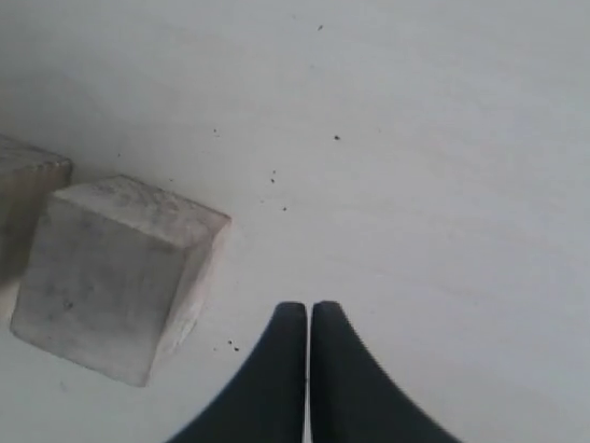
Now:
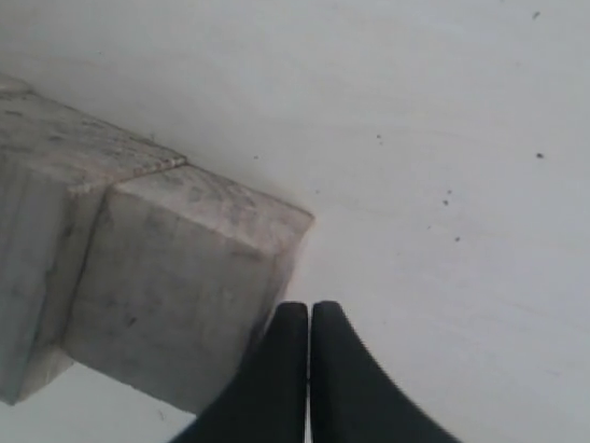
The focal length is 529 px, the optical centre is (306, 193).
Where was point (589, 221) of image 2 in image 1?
[397, 189]
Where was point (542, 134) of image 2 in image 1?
[354, 122]
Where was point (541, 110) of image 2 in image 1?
[351, 103]
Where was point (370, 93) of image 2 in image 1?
[219, 97]
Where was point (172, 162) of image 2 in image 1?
[56, 164]
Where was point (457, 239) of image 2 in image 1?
[300, 213]
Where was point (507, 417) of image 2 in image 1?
hidden
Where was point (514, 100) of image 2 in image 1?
[330, 97]
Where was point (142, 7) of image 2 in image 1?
[26, 35]
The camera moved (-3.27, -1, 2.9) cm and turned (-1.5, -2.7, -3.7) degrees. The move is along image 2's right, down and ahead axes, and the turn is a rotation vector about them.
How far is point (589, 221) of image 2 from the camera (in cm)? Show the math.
Same point in image 1: (397, 189)
Lens distortion: small
Corrected for the turn = (397, 189) rotated by (1.5, 2.7, 3.7) degrees = (423, 182)
Parallax in x = 423 - 589 = -166 px
Pixels from centre = 423 - 306 = 117 px
Depth = (focal length * move right - pixels from centre * move ahead) / parallax = (529 * (-3.27) - 117 * 2.9) / (-166) = (-1729.83 - 339.3) / (-166) = -2069.13 / (-166) = 12.5 cm
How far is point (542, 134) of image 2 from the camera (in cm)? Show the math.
Same point in image 1: (354, 122)
Lens distortion: small
Corrected for the turn = (354, 122) rotated by (1.5, 2.7, 3.7) degrees = (384, 112)
Parallax in x = 384 - 542 = -158 px
Pixels from centre = 384 - 306 = 78 px
Depth = (focal length * move right - pixels from centre * move ahead) / parallax = (529 * (-3.27) - 78 * 2.9) / (-158) = (-1729.83 - 226.2) / (-158) = -1956.03 / (-158) = 12.4 cm
